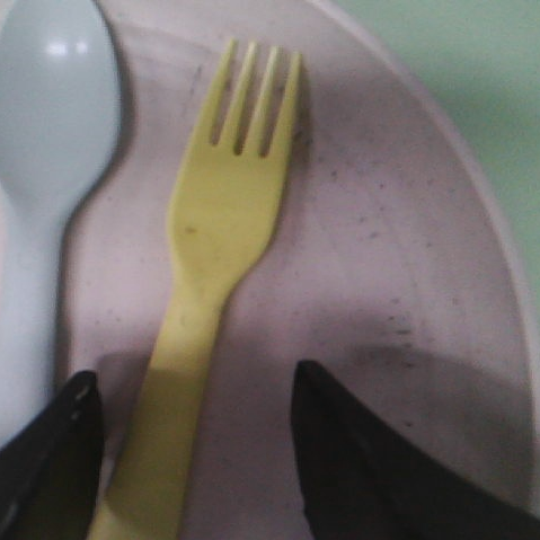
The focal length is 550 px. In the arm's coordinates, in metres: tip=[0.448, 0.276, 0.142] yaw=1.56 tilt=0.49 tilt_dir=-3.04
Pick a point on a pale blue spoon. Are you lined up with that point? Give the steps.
Pale blue spoon: pixel (52, 107)
Where the gripper would land: (206, 404)
Gap right in the picture ≈ -0.035 m
Gap up in the picture ≈ 0.069 m
Picture right, in the arm's axes = (cos(yaw), sin(yaw)) = (cos(1.56), sin(1.56)) = (0.011, 1.000)
Picture up, in the arm's axes = (-sin(yaw), cos(yaw)) = (-1.000, 0.011)
Move = gap right × picture right + gap up × picture up = -0.035 × (0.011, 1.000) + 0.069 × (-1.000, 0.011) = (-0.069, -0.034) m
Target = tip + move = (0.448, 0.276) + (-0.069, -0.034) = (0.379, 0.242) m
Distance to move = √((-0.069)² + (-0.034)²) = 0.077 m
Lined up (within 0.02 m)? 0.077 ≥ 0.02, so no
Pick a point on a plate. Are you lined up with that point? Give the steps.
Plate: pixel (388, 279)
Where the gripper would land: (206, 404)
Gap right in the picture ≈ 0.044 m
Gap up in the picture ≈ 0.027 m
Picture right, in the arm's axes = (cos(yaw), sin(yaw)) = (cos(1.56), sin(1.56)) = (0.011, 1.000)
Picture up, in the arm's axes = (-sin(yaw), cos(yaw)) = (-1.000, 0.011)
Move = gap right × picture right + gap up × picture up = 0.044 × (0.011, 1.000) + 0.027 × (-1.000, 0.011) = (-0.027, 0.044) m
Target = tip + move = (0.448, 0.276) + (-0.027, 0.044) = (0.421, 0.320) m
Distance to move = √((-0.027)² + 0.044²) = 0.052 m
Lined up (within 0.02 m)? 0.052 ≥ 0.02, so no
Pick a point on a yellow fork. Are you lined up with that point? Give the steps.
Yellow fork: pixel (228, 191)
Where the gripper would land: (206, 404)
Gap right in the picture ≈ 0.005 m
Gap up in the picture ≈ 0.049 m
Picture right, in the arm's axes = (cos(yaw), sin(yaw)) = (cos(1.56), sin(1.56)) = (0.011, 1.000)
Picture up, in the arm's axes = (-sin(yaw), cos(yaw)) = (-1.000, 0.011)
Move = gap right × picture right + gap up × picture up = 0.005 × (0.011, 1.000) + 0.049 × (-1.000, 0.011) = (-0.049, 0.006) m
Target = tip + move = (0.448, 0.276) + (-0.049, 0.006) = (0.399, 0.282) m
Distance to move = √((-0.049)² + 0.006²) = 0.049 m
Lined up (within 0.02 m)? 0.049 ≥ 0.02, so no
